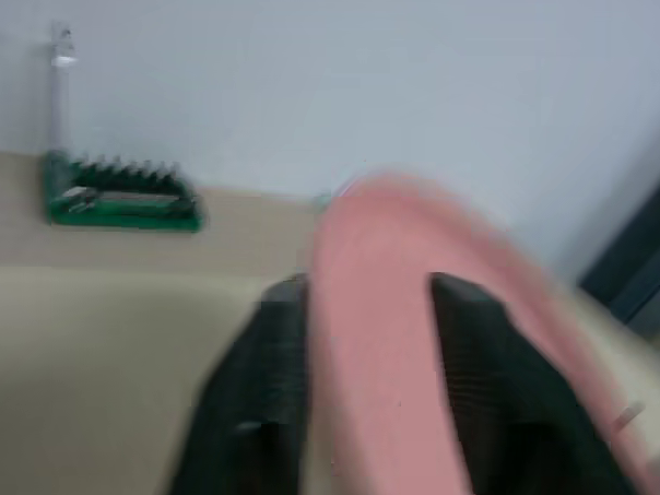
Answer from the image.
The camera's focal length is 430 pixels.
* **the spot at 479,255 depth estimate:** 23.6 centimetres
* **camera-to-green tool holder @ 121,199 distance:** 45.7 centimetres
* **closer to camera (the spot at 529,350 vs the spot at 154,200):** the spot at 529,350
